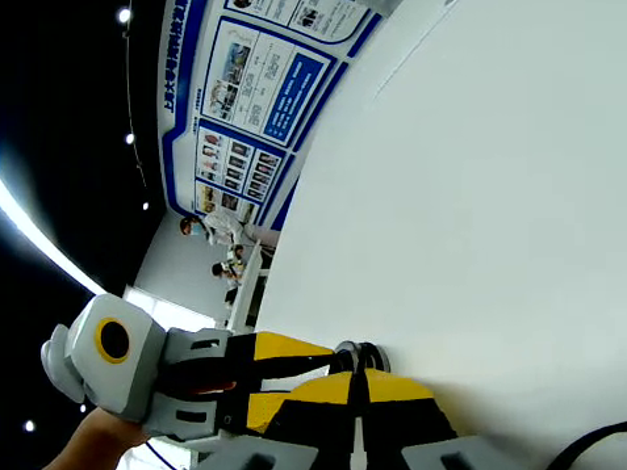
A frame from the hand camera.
Operator: Estimate depth: point x=263, y=146. Use a full sentence.
Robot: The camera is separated from point x=263, y=146 by 280.7 cm.
Operator: Compare the depth of point x=377, y=348 and point x=458, y=423. Which is farther? Use a full sentence.
Robot: Depth comparison of point x=377, y=348 and point x=458, y=423: the farther is point x=377, y=348.
Operator: Point x=546, y=236 is how far from the camera? Use a full sentence.
Robot: Looking through the camera, point x=546, y=236 is about 6.9 cm away.
Operator: Point x=232, y=32 — depth? Use a full sentence.
Robot: The distance from the camera to point x=232, y=32 is 175.4 cm.
Operator: I'm trying to tell which is farther from the camera, point x=264, y=61 or point x=530, y=372. Use a full sentence.
Robot: Between point x=264, y=61 and point x=530, y=372, the one lying at greater depth is point x=264, y=61.
Operator: I need the actual distance from point x=546, y=236 to point x=232, y=32, not the on-screen one. Use a full sentence.
Robot: A straight line from point x=546, y=236 to point x=232, y=32 would be 248.1 cm long.
Operator: In the actual world, point x=377, y=348 is how far from point x=264, y=61? Use a full sentence.
Robot: The straight-line distance between point x=377, y=348 and point x=264, y=61 is 241.3 cm.
